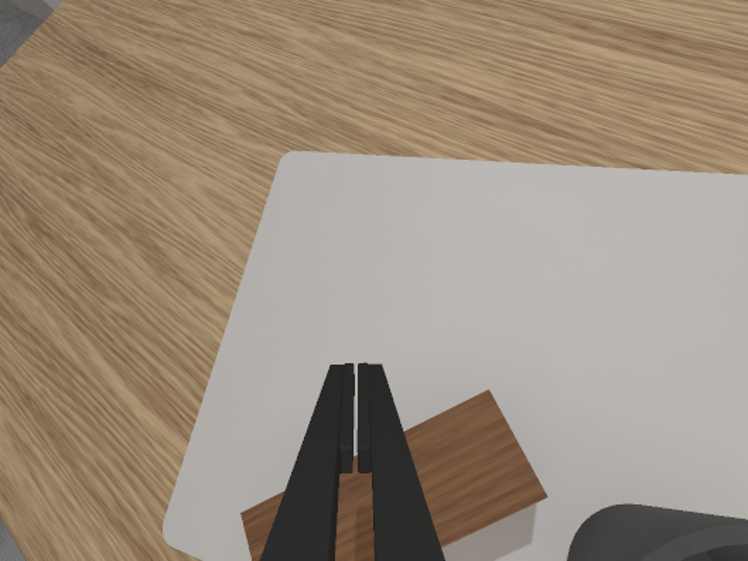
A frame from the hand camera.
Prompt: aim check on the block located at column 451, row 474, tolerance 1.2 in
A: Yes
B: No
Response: B

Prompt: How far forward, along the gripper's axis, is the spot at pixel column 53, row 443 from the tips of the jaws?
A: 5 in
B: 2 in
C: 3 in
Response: A

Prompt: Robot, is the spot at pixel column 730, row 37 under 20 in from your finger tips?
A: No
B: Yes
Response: B

